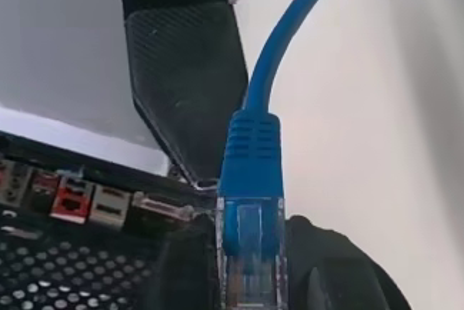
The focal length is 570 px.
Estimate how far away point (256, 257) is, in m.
0.086
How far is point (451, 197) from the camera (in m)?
0.186
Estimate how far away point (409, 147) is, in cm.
21.8
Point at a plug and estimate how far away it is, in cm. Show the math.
Pixel: (251, 195)
Endpoints: (218, 218), (283, 216)
Size in the image = sqrt((283 - 218)**2 + (218 - 216)**2) = 65 px
Real size ~ 1.0 cm
Depth = focal length * real size / size in the image = 570 * 1.0 / 65 = 8.8 cm
